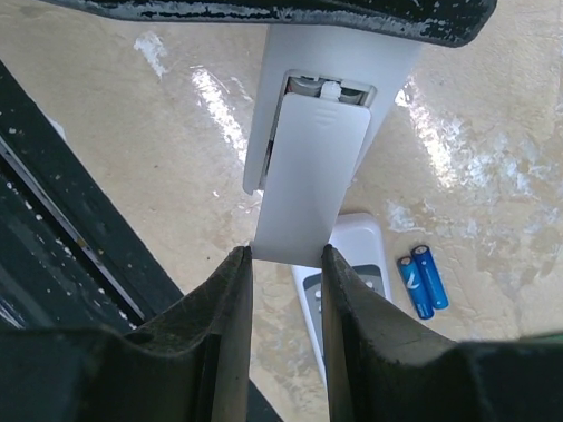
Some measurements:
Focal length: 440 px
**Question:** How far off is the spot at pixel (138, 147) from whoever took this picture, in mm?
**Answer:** Approximately 240 mm

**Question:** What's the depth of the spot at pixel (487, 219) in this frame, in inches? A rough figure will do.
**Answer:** Approximately 10 in

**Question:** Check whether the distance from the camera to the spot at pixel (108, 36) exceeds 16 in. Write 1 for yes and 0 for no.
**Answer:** 0

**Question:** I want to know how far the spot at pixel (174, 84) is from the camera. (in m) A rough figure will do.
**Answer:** Approximately 0.23 m

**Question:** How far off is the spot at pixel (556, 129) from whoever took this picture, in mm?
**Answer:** Approximately 228 mm

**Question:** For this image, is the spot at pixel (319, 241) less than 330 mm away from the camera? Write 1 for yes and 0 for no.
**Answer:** 1

